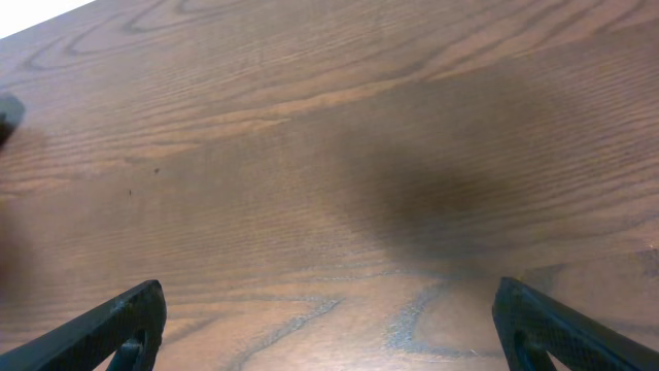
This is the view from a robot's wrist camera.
Point (209,208) is at a depth of 32.6 centimetres.
Looking at point (614,33) and point (143,47), the one further back is point (143,47).
Going straight from point (632,310) to point (525,243) covers 6.9 centimetres.
Comparing point (341,284) with point (339,39), the nearer to the camera is point (341,284).
The depth at point (525,243) is 23.9 centimetres.
Relative to the camera, point (632,310) sits at a depth of 20.9 centimetres.
Point (339,39) and point (614,33) sit about 24.4 centimetres from each other.
